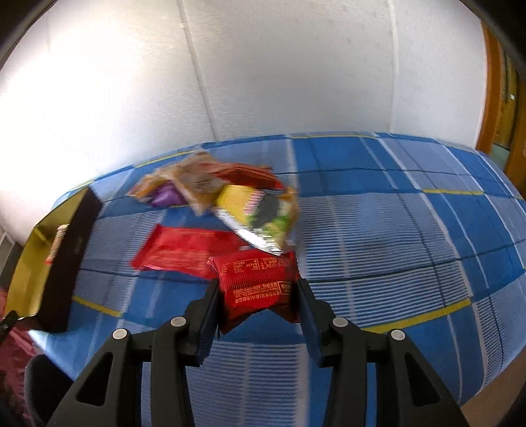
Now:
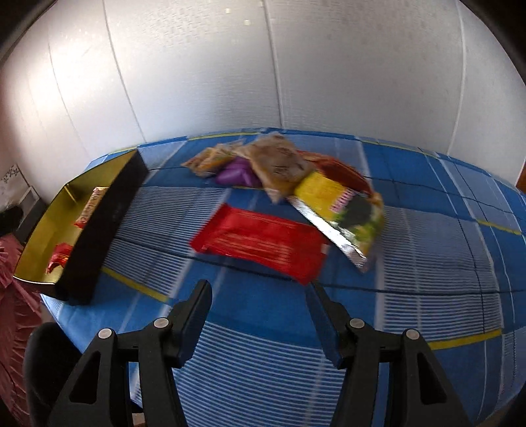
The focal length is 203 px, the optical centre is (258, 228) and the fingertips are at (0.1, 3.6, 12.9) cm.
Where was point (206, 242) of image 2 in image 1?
[143, 261]
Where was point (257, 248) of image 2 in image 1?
[181, 259]
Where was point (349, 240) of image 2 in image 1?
[264, 237]
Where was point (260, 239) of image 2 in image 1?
[184, 251]
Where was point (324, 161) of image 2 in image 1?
[226, 170]
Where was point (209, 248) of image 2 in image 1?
[145, 265]
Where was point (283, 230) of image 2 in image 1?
[202, 239]
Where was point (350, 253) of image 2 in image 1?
[266, 250]
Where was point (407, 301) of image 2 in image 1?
[334, 288]
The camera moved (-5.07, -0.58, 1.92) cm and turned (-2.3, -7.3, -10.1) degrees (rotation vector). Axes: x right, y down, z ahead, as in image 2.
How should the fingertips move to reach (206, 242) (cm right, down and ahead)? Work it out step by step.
In image 1: (143, 261)
Lens distortion: too large to triangulate
Depth: about 17.8 cm
Right of the camera: about -4.7 cm
Down from the camera: about 1.3 cm
Offset = (right, down, depth) - fingertips = (-4.7, 1.3, 17.8) - (0.1, 3.6, 12.9) = (-4.8, -2.3, 4.9) cm
Between the fingers? no
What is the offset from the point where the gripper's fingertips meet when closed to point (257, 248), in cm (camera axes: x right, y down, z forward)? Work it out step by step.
In image 1: (181, 259)
Lens distortion: too large to triangulate
Depth: about 16.6 cm
Right of the camera = (x - centre x) * depth / focal length = (257 - 258) * 16.6 / 203 = -0.1 cm
Down from the camera = (y - centre y) * depth / focal length = (248 - 228) * 16.6 / 203 = 1.6 cm
Offset = (right, down, depth) - fingertips = (-0.1, 1.6, 16.6) - (0.1, 3.6, 12.9) = (-0.2, -2.0, 3.7) cm
Between the fingers? no
